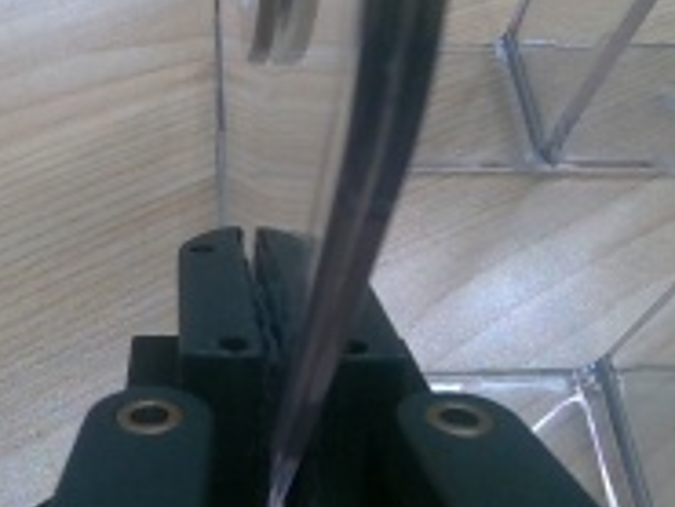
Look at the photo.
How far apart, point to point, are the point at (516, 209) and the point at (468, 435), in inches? I'd say 5.2 in.
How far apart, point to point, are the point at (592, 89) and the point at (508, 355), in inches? I'd say 3.4 in.
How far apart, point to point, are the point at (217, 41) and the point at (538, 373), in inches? I'd say 4.7 in.
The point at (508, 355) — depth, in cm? Its depth is about 18.1 cm.
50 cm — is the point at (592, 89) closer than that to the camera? yes
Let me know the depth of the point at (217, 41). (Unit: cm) Around 21.7 cm.
